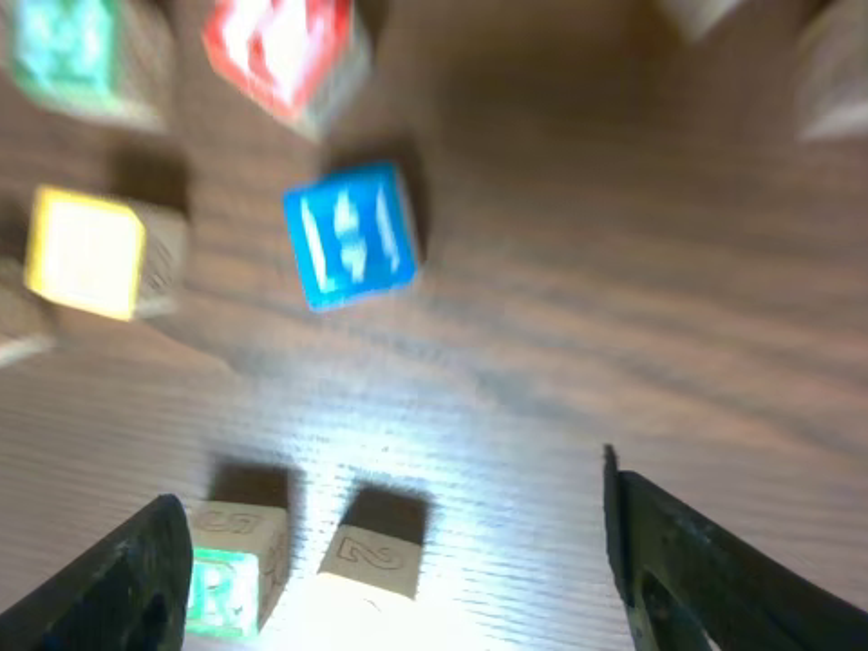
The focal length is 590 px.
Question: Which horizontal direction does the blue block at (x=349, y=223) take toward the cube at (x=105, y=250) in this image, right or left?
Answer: left

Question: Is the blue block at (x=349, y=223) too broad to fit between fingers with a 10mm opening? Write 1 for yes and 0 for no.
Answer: 1

